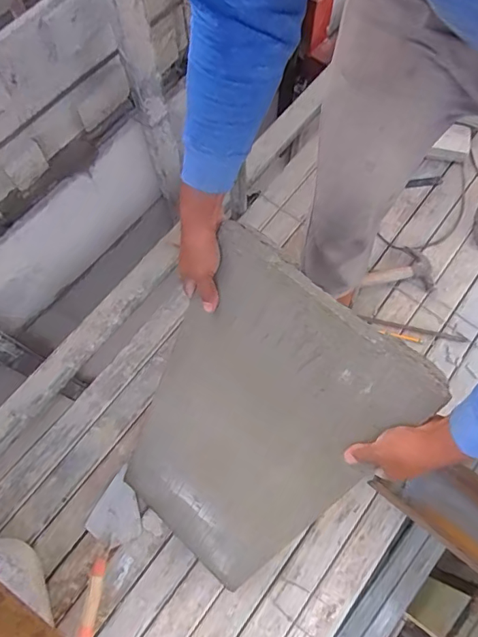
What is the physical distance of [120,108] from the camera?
4.337 feet

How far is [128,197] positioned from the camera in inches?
61.27

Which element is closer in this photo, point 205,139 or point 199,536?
point 205,139

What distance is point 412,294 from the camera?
1.259 metres

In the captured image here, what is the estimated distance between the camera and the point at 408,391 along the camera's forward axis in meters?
0.531

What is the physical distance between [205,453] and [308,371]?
1.044ft

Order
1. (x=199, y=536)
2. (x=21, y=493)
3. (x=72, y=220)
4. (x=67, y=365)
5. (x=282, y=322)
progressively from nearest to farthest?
(x=282, y=322) < (x=199, y=536) < (x=21, y=493) < (x=67, y=365) < (x=72, y=220)

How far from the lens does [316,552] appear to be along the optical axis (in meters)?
1.047

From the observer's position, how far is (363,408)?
580 mm

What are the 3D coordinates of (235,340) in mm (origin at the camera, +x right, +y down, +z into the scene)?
(-4, 32, 673)

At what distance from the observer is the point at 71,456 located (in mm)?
1139

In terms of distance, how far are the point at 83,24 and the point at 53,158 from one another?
34.8 centimetres

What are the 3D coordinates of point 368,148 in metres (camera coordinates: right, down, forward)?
(0.169, -0.222, 0.606)

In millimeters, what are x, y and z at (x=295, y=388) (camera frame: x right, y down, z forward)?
(78, 97, 642)

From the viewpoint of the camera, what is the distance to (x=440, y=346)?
4.009ft

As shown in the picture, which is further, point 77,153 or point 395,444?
point 77,153

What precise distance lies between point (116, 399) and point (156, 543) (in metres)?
0.355

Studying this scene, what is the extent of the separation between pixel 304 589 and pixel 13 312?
107.5 centimetres

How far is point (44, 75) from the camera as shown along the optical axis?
3.488ft

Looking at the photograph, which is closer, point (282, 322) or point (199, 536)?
point (282, 322)

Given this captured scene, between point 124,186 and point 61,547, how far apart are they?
3.488 feet

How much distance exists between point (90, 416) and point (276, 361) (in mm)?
704

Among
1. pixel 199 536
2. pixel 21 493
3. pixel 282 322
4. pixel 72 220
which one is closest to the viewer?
pixel 282 322
